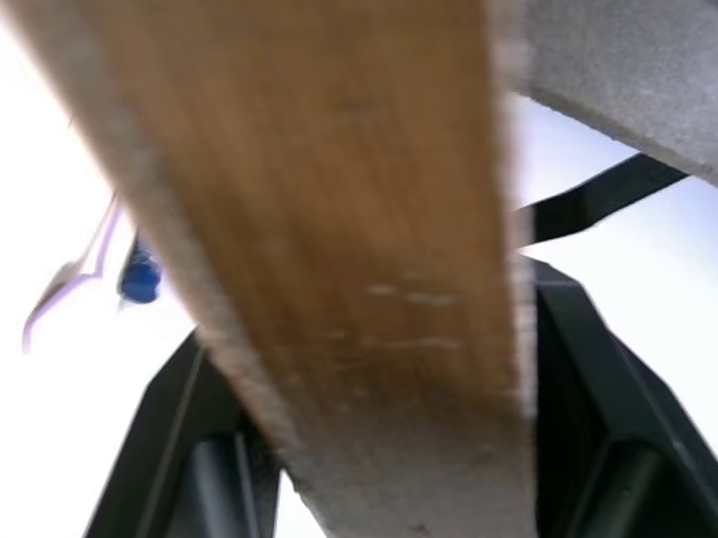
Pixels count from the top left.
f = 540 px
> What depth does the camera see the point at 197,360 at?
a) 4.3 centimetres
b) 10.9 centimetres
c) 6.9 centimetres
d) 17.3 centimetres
c) 6.9 centimetres
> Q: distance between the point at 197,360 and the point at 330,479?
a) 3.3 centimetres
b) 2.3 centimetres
b) 2.3 centimetres
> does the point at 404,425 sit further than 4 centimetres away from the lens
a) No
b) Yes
b) Yes
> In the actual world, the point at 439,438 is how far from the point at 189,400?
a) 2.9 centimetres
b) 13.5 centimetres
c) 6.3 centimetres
a) 2.9 centimetres
